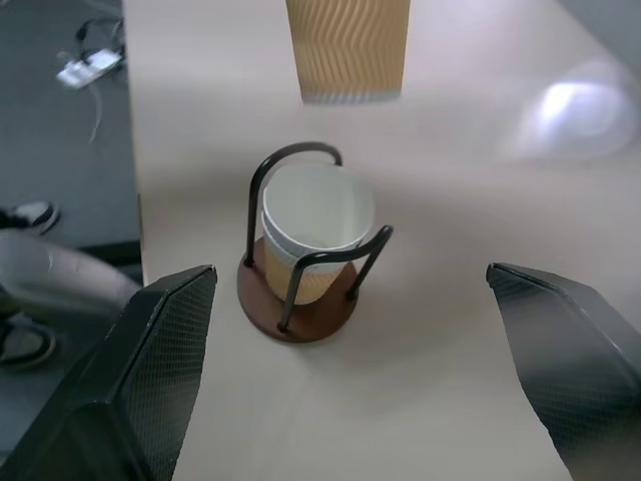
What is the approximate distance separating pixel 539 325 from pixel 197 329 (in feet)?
0.242

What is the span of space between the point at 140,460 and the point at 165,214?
12.81 inches

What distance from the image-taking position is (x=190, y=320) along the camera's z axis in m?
0.086

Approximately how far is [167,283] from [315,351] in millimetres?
251

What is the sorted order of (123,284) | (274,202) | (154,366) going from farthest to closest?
(123,284)
(274,202)
(154,366)

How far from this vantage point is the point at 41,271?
1.378 feet

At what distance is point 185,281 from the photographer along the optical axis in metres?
0.085

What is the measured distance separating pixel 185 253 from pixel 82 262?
8.57 inches

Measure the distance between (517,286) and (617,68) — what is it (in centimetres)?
77.5

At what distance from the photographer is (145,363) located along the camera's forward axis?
6.3cm

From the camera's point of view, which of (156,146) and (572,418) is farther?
(156,146)

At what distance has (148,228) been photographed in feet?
1.153

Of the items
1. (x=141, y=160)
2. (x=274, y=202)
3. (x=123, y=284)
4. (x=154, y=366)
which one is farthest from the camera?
(x=123, y=284)

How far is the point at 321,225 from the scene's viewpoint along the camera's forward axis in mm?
239

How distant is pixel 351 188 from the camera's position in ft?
0.831

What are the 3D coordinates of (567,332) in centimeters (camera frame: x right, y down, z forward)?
(4.6, 1.7, 7.3)

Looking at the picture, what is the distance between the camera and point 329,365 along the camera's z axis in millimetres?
315

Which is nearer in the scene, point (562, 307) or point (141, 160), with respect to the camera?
point (562, 307)

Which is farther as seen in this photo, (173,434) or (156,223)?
(156,223)

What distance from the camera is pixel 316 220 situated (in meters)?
0.241

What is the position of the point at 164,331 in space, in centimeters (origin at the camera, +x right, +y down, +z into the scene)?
(-2.7, 1.6, 7.1)

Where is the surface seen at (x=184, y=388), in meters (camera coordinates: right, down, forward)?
(-0.027, 0.030, 0.080)

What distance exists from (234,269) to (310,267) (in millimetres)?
123
